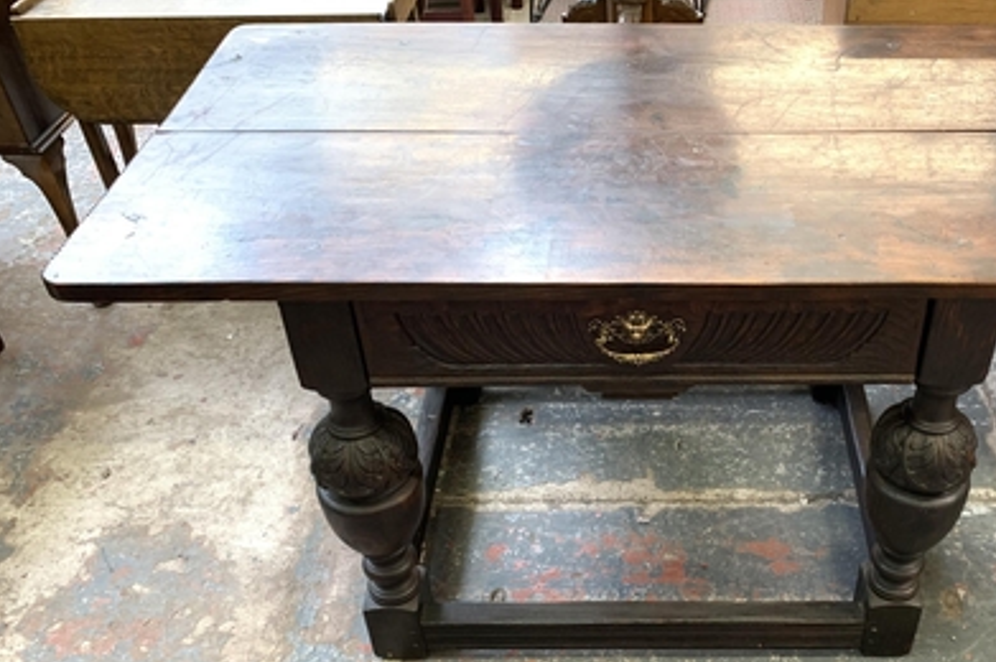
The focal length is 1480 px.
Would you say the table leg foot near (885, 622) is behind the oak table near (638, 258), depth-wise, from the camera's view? Yes.
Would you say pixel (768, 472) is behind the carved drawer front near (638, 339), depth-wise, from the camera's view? Yes.
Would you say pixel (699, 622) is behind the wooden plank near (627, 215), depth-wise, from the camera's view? Yes.
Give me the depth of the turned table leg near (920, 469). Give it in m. 1.737
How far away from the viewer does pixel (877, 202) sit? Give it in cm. 162.5
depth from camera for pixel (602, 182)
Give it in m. 1.657
